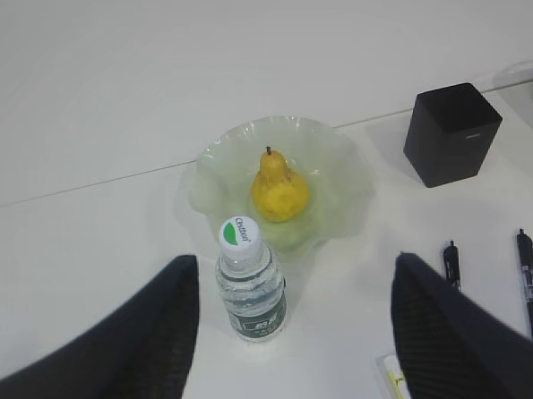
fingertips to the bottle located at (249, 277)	9.7 inches
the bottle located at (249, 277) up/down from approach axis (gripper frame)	5.4 inches down
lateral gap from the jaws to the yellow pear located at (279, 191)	0.5 inches left
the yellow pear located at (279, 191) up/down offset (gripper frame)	5.3 inches down
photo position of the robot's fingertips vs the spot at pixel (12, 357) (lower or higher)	higher
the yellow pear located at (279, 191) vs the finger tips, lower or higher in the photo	higher
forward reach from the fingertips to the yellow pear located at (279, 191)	14.4 inches
